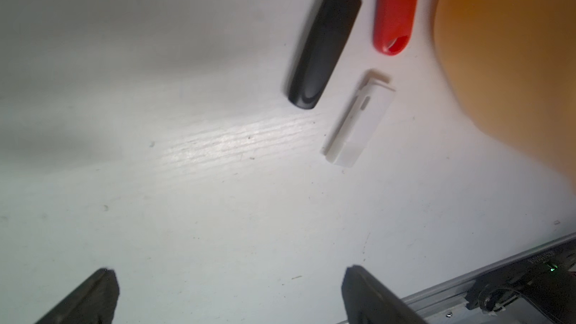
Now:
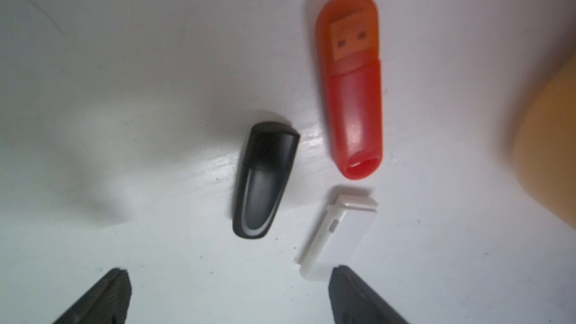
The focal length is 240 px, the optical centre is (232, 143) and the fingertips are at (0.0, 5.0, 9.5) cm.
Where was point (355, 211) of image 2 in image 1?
[383, 88]
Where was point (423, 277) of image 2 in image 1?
[406, 176]
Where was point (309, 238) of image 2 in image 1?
[339, 123]
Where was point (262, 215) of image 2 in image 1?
[319, 81]
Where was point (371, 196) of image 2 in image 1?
[389, 84]
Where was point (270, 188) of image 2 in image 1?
[333, 51]
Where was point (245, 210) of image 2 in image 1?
[308, 73]
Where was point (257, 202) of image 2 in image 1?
[319, 65]
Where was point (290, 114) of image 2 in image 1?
out of view
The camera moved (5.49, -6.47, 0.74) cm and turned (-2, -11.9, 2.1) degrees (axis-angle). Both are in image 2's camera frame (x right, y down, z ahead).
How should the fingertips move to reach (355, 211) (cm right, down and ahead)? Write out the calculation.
In image 1: (383, 88)
Lens distortion: small
With the camera's turn undone = (383, 88) rotated by (2, 11.9, -2.1) degrees = (464, 61)
Shift in y = 61 - 211 = -150 px
Pixels from centre = 61 - 143 = -82 px
Depth = (focal length × move down - pixels from centre × move ahead) / shift = (240 × (-6.47) - (-82) × 0.74) / (-150) = (-1552.8 - (-60.68)) / (-150) = -1492.12 / (-150) = 9.9 cm
Right of the camera = (x - centre x) × depth / focal length = (355 - 232) × 9.9 / 240 = 5.1 cm
Down from the camera = (y - centre y) × depth / focal length = (211 - 143) × 9.9 / 240 = 2.8 cm
From the fingertips = (right, down, depth) - fingertips = (5.1, 2.8, 9.9) - (0.0, 5.0, 9.5) = (5.1, -2.2, 0.4) cm
Between the fingers? no
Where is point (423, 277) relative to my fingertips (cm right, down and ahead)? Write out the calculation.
In image 1: (406, 176)
Lens distortion: small
With the camera's turn undone = (406, 176) rotated by (2, 11.9, -2.1) degrees = (497, 165)
Shift in y = 165 - 277 = -112 px
Pixels from centre = 165 - 143 = 22 px
Depth = (focal length × move down - pixels from centre × move ahead) / shift = (240 × (-6.47) - 22 × 0.74) / (-112) = (-1552.8 - 16.28) / (-112) = -1569.08 / (-112) = 14.0 cm
Right of the camera ≈ 11.2 cm
Down from the camera ≈ 7.4 cm
From the fingertips = (right, down, depth) - fingertips = (11.2, 7.4, 14.0) - (0.0, 5.0, 9.5) = (11.2, 2.4, 4.5) cm
Between the fingers? no
